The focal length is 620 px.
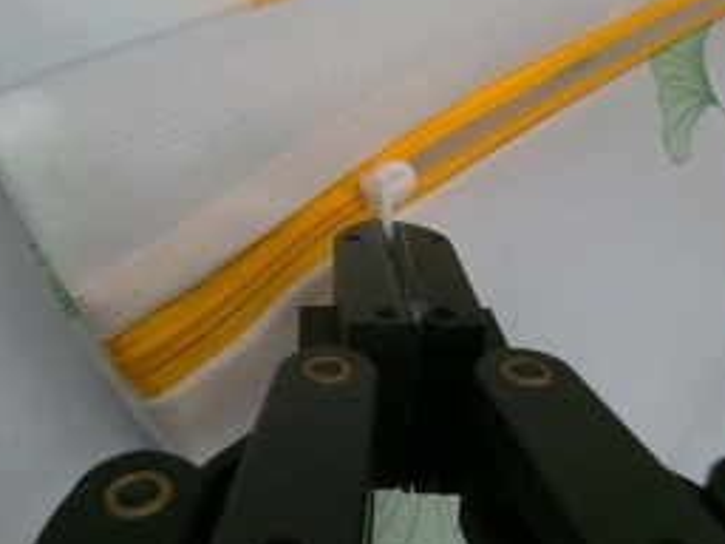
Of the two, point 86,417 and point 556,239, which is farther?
point 556,239

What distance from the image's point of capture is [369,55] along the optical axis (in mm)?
137

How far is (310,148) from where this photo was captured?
0.127 m

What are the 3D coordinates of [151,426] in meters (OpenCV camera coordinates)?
(-0.034, 0.025, 0.097)

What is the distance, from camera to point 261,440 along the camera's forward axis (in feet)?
0.202

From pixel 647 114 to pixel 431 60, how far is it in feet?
0.315

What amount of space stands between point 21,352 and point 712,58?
0.245 m

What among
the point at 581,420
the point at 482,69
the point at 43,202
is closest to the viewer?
the point at 581,420

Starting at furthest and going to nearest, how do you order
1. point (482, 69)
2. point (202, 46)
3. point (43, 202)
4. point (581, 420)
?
point (482, 69), point (202, 46), point (43, 202), point (581, 420)

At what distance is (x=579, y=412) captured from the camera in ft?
0.217

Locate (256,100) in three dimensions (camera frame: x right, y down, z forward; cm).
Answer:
(-2.1, -3.4, 12.2)

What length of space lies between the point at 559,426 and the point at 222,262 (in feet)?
0.243

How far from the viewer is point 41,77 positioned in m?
0.113

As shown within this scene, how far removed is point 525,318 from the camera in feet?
0.538

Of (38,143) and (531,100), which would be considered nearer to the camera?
(38,143)

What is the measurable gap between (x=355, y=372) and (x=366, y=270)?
25 mm

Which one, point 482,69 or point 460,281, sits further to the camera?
point 482,69

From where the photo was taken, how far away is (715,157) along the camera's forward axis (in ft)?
0.722

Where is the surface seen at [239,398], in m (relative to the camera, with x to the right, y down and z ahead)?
(-0.021, 0.022, 0.105)

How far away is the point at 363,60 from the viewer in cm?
13.6

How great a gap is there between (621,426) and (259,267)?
66 millimetres

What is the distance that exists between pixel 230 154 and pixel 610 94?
0.445ft

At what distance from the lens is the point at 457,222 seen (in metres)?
0.160
